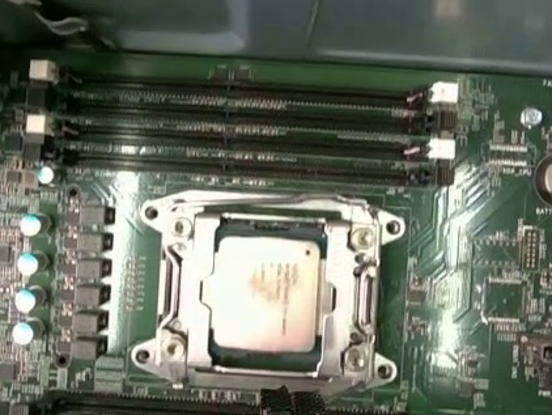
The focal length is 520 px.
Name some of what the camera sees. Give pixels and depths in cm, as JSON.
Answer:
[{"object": "cpu cover", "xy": [185, 278], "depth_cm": 19.6}]

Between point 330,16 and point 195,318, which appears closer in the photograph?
point 330,16

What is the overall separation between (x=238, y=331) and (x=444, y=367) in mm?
81

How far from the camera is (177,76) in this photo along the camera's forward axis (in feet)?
0.67

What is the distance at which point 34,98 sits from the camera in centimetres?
18.5

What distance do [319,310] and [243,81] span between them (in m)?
0.09

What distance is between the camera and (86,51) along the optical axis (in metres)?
0.20

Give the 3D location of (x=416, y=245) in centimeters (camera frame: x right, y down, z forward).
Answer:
(5.5, 1.5, 20.3)

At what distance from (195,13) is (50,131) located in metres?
0.07

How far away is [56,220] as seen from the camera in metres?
0.20

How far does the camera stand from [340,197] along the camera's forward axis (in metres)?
0.20

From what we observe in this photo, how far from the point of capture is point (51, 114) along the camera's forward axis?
19.1 cm

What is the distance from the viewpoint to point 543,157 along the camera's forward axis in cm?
20.5

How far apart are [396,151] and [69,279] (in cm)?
13.6

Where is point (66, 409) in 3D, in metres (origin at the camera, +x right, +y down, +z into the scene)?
(-0.080, 0.077, 0.194)

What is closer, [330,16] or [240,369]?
[330,16]

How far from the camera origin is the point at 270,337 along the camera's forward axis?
7.63 inches
